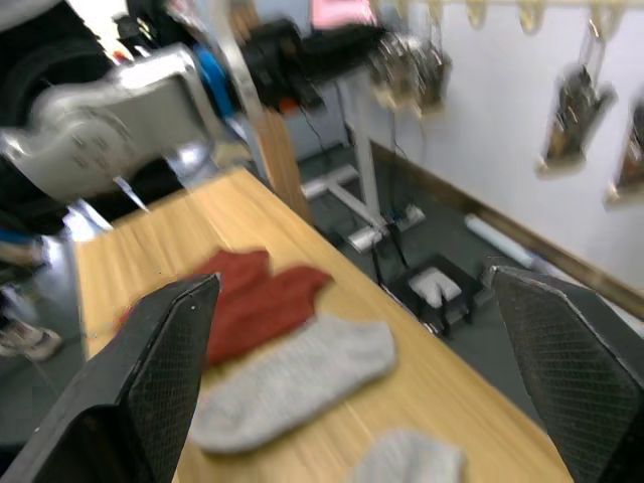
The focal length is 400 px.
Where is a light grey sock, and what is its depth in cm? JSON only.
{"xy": [334, 356], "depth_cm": 34.9}
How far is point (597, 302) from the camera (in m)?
0.07
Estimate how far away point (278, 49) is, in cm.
27.3
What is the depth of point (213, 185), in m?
0.67
